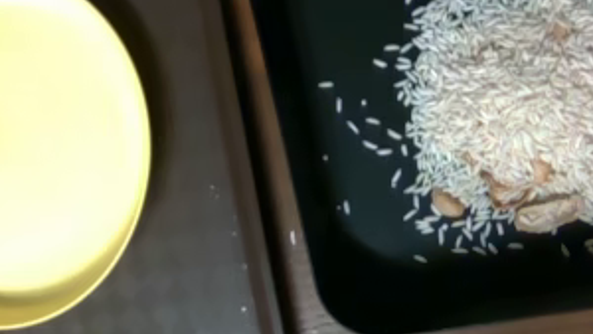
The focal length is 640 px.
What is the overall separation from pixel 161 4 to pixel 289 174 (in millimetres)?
106

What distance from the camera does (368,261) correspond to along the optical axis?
0.989ft

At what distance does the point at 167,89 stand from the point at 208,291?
0.334ft

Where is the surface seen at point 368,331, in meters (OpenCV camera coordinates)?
(0.031, 0.073, 0.290)

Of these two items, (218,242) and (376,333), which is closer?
(376,333)

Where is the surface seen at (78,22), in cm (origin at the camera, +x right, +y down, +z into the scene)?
(-11.3, -7.5, 32.2)

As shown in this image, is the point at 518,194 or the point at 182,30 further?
the point at 182,30

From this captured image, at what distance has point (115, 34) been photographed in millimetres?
311

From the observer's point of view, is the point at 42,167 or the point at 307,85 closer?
the point at 307,85

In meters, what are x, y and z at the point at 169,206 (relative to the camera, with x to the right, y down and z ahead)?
(-0.064, 0.020, 0.316)

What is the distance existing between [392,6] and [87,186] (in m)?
0.174

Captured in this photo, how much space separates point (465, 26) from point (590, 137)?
0.070 m

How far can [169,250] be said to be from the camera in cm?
31.6

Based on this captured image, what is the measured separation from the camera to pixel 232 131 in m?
0.307

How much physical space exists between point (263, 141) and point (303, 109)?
0.024 metres

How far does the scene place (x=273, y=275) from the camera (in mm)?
307

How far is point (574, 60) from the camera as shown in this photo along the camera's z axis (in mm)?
284

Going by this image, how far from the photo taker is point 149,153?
0.308 m

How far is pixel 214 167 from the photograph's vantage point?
0.311m

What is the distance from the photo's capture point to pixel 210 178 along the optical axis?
311mm

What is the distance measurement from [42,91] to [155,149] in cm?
7.1
